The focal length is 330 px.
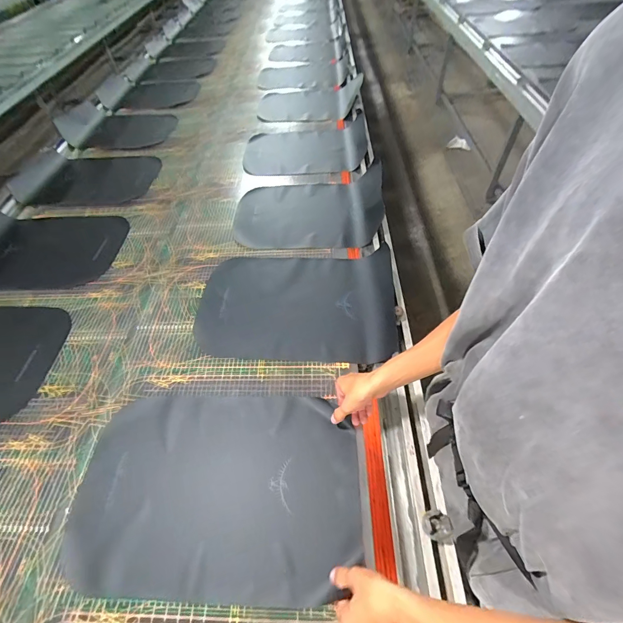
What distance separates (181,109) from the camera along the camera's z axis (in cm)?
155.9

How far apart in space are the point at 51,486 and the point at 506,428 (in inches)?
29.81

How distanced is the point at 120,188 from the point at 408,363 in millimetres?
1323

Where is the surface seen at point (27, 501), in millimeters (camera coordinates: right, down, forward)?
(-518, 346, 596)

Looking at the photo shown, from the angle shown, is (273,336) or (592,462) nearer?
(592,462)

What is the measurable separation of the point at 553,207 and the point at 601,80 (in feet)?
0.27

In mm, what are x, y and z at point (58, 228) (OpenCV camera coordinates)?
(-843, -274, 1075)

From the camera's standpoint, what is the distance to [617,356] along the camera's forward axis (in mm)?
226

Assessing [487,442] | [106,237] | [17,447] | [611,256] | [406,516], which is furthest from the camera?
[106,237]

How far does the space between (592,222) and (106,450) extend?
2.580 feet

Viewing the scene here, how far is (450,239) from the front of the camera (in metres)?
2.09

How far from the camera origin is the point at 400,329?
76.7cm

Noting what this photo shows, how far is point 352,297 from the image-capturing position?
0.85 m

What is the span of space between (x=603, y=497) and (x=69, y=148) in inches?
71.29

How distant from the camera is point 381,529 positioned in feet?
2.52

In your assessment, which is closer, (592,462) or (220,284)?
(592,462)

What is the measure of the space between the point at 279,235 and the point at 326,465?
68.0 centimetres

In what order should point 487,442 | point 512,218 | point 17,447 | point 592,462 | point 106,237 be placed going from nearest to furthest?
1. point 592,462
2. point 512,218
3. point 487,442
4. point 17,447
5. point 106,237

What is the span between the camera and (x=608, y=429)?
0.773ft

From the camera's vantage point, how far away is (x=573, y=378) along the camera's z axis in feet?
0.85

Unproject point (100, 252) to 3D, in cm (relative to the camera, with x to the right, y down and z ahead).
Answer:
(-65.2, -18.3, 100.1)

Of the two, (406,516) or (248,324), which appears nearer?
(406,516)

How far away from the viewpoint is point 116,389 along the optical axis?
0.72m
